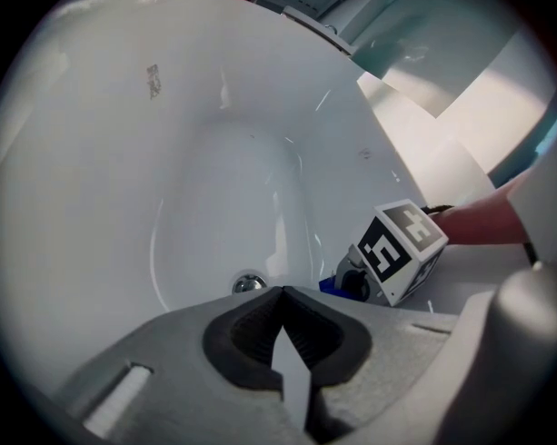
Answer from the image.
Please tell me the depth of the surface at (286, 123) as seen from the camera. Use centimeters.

53.7 cm

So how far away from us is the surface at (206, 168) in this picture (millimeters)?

339 mm

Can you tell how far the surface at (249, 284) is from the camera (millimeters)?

252 mm

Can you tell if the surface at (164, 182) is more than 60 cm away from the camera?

No

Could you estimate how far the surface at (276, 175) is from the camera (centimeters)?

44.6 cm

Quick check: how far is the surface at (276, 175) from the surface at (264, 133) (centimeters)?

25.7 cm

